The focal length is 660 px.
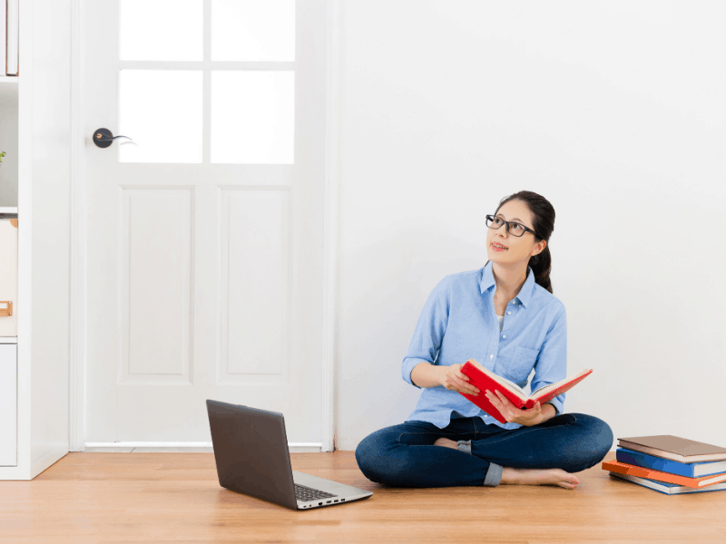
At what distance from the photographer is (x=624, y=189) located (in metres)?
2.32

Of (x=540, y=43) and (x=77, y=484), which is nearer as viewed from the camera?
(x=77, y=484)

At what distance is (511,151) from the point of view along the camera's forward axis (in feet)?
7.53

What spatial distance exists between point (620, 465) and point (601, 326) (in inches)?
20.3

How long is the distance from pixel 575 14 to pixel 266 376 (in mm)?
1650

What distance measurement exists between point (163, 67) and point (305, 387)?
1.22 meters

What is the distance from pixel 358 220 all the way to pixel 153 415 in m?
0.98

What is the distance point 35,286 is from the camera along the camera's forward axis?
192 cm

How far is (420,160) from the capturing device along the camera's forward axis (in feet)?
7.49

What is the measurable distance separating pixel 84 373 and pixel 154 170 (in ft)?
2.43

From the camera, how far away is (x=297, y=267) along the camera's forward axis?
90.9 inches

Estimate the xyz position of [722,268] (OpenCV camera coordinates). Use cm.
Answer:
(126, -1, 233)

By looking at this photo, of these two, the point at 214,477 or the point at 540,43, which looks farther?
the point at 540,43

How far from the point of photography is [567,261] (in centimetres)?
231

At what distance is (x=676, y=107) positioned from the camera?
7.60 feet

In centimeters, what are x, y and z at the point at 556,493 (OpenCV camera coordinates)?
(53, 60, 180)

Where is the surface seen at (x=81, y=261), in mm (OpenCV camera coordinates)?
(-965, -36, 2267)

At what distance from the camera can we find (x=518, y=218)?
1.92 m

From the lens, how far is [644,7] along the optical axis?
230 centimetres

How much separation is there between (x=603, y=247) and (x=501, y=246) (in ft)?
1.94
